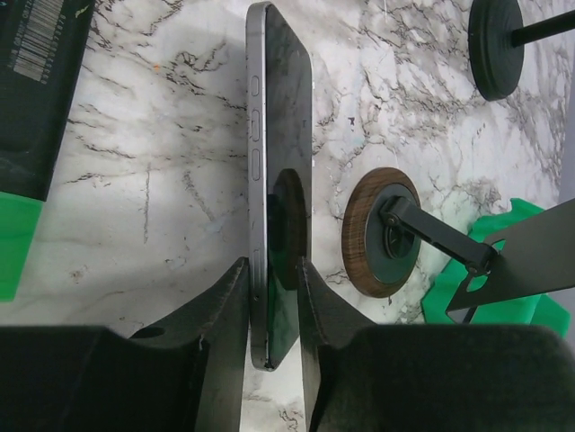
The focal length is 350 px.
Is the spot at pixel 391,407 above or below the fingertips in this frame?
Below.

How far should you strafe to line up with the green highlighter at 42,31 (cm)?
6.9 centimeters to the left.

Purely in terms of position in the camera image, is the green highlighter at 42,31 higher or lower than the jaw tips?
Higher.

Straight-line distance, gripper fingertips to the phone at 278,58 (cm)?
8.3 centimeters.

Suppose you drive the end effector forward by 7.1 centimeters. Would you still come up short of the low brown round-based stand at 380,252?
No.

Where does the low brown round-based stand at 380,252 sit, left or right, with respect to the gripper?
Right.

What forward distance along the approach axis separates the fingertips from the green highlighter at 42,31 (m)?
0.031 meters.

